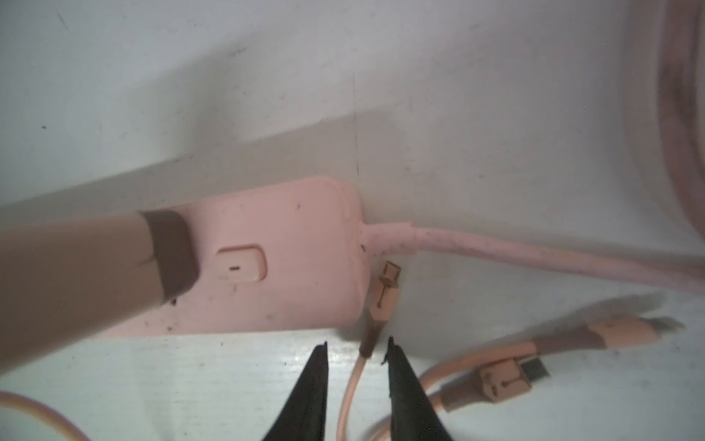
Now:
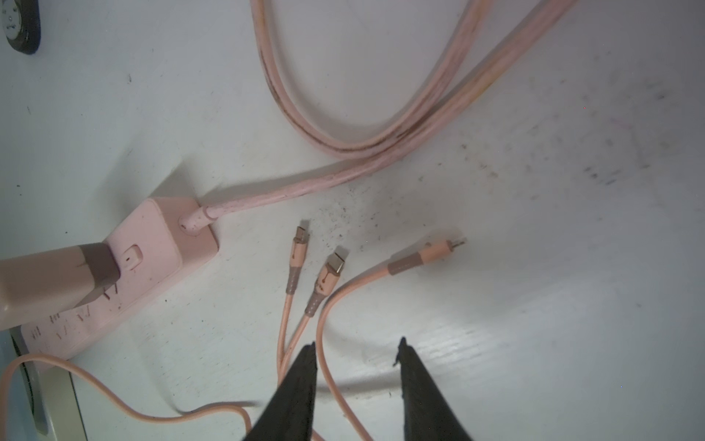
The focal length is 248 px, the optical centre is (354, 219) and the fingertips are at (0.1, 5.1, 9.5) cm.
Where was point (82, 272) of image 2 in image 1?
[149, 276]
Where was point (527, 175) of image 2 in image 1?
out of view
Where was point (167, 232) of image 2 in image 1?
[349, 259]
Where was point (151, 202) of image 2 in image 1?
[333, 190]
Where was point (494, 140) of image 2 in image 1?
out of view
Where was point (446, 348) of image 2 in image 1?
out of view
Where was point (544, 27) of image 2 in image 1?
out of view
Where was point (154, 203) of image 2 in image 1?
[340, 194]
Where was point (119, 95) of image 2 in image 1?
out of view
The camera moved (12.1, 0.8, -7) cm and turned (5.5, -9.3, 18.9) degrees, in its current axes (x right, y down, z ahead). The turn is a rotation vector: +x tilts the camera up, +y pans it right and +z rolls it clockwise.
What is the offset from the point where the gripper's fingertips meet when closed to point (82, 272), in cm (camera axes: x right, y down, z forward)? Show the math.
Same point in image 1: (149, 276)
Lens distortion: small
Without the rotation = (149, 276) rotated by (-5.5, 9.3, -18.9) degrees = (233, 348)
Parallax in x = 233 - 82 = 151 px
Pixels from centre = 233 - 354 = -121 px
Depth = (focal length · move right - pixels from centre · move ahead) / parallax = (248 · 12.1 - (-121) · (-7)) / 151 = (3000.8 - 847) / 151 = 2153.8 / 151 = 14.3 cm
Right of the camera ≈ -15.8 cm
Down from the camera ≈ 2.9 cm
Offset = (right, down, depth) - fingertips = (-15.8, 2.9, 14.3) - (0.1, 5.1, 9.5) = (-15.9, -2.2, 4.8) cm
If I closed now, would that point be between the fingertips? no
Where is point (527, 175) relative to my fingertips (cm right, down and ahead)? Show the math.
Same point in image 1: out of view, so can't triangulate
Depth by eye ≈ 10.4 cm
Right of the camera ≈ 7.2 cm
Down from the camera ≈ -1.7 cm
Offset = (right, down, depth) - fingertips = (7.2, -1.7, 10.4) - (0.1, 5.1, 9.5) = (7.1, -6.8, 0.9) cm
If I closed now, would that point be between the fingertips? no
